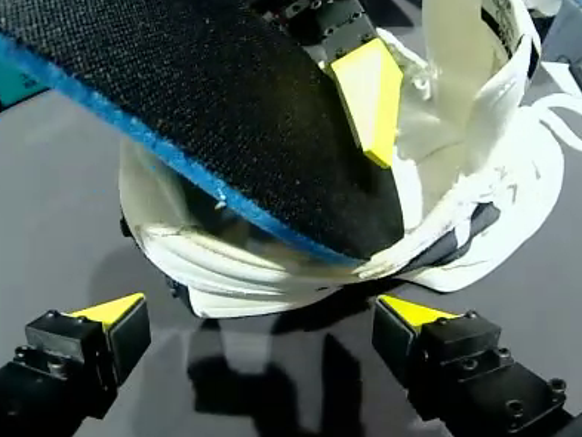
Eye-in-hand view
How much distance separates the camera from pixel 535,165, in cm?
14.8 cm
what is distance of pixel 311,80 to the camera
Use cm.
8.9 cm
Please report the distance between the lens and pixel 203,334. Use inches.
7.0 in
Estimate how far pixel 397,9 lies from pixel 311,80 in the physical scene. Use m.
0.352 m
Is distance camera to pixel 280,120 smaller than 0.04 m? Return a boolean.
false
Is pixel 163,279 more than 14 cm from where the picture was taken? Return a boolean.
true
